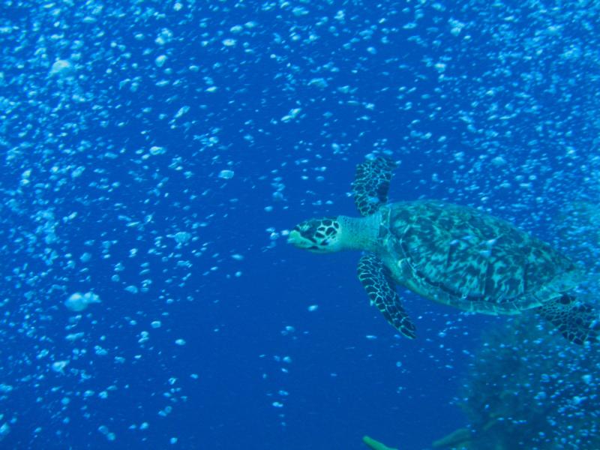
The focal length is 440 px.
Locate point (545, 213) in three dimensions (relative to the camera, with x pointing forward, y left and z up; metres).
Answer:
(8.84, -4.93, 0.23)

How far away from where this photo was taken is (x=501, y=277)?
14.3 feet

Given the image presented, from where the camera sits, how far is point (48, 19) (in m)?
16.1

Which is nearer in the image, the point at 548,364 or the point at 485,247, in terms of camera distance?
the point at 485,247

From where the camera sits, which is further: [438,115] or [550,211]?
[438,115]

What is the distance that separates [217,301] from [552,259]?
9318 mm

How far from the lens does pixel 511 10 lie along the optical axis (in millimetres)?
15570

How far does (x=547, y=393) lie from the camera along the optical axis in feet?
18.2

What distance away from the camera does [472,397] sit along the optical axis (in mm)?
6621

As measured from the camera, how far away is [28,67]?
16.3 metres

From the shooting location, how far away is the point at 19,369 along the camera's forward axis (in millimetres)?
14453

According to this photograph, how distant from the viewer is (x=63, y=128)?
15.7 m

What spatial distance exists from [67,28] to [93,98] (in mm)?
2732

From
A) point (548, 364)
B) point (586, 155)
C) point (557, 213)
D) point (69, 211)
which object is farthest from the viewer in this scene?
point (69, 211)

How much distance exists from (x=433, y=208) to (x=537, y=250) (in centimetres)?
111

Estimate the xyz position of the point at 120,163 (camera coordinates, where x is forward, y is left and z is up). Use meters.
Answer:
(14.64, 5.98, 2.06)

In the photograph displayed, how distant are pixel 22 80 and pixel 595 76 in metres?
19.0

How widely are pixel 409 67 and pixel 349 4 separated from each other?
462 centimetres

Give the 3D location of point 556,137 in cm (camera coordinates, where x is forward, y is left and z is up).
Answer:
(1236, -722, 246)

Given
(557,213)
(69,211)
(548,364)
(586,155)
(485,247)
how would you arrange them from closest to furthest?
(485,247), (548,364), (557,213), (586,155), (69,211)

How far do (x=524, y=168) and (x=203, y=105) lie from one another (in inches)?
390

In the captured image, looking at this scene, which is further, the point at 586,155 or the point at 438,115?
the point at 438,115

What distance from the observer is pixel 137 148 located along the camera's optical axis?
15.2 metres
